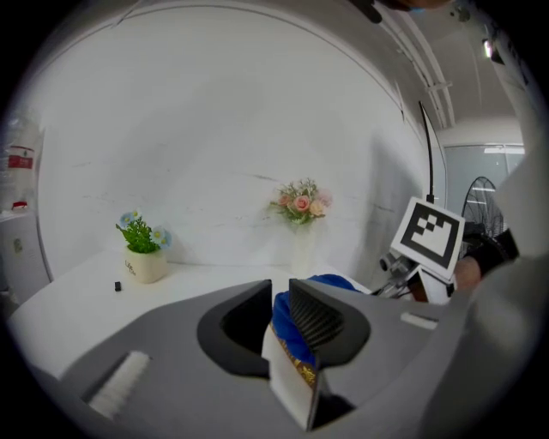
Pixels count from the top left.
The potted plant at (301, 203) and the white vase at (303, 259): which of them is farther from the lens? The white vase
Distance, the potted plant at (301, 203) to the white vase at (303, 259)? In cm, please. 19.3 cm
